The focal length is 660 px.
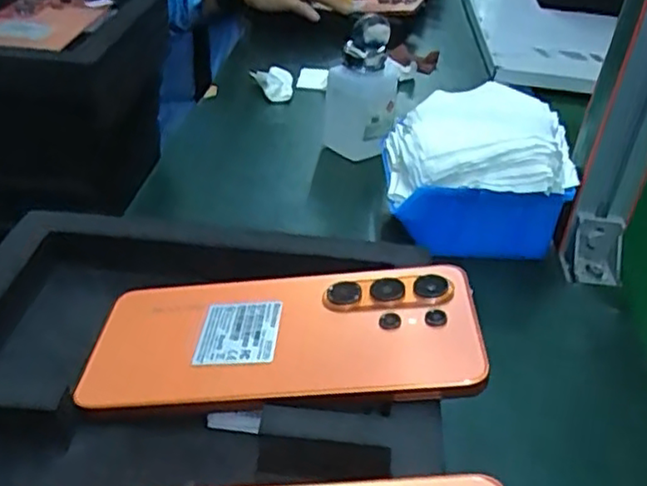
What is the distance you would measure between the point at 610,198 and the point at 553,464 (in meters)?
0.217

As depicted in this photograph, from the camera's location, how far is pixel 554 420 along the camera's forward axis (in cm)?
38.7

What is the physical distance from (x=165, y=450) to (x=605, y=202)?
368mm

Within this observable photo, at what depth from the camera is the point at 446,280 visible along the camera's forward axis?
0.995 ft

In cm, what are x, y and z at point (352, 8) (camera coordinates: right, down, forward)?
(4.3, -35.5, 100.3)

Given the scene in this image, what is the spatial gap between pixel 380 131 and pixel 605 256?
23.4cm

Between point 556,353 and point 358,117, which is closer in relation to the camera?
point 556,353

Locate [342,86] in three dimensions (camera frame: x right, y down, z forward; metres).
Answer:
(0.017, -0.147, 0.619)

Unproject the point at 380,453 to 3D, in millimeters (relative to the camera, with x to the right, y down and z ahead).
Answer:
(21, 78, 246)

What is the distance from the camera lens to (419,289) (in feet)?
0.989

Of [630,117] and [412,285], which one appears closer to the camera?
[412,285]

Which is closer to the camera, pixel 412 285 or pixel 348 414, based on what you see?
pixel 348 414

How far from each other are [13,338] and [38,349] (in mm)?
16

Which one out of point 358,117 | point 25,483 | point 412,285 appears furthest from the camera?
point 358,117

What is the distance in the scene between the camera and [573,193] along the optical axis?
482 mm

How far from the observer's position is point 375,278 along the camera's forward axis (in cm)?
31.1

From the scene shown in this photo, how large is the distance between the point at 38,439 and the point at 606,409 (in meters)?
0.309

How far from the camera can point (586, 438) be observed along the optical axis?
1.224ft

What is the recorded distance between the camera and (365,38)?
59.7cm

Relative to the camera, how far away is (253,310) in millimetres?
304

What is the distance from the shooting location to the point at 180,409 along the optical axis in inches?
10.54

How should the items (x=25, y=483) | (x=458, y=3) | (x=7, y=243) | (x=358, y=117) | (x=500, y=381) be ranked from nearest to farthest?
(x=25, y=483)
(x=7, y=243)
(x=500, y=381)
(x=358, y=117)
(x=458, y=3)
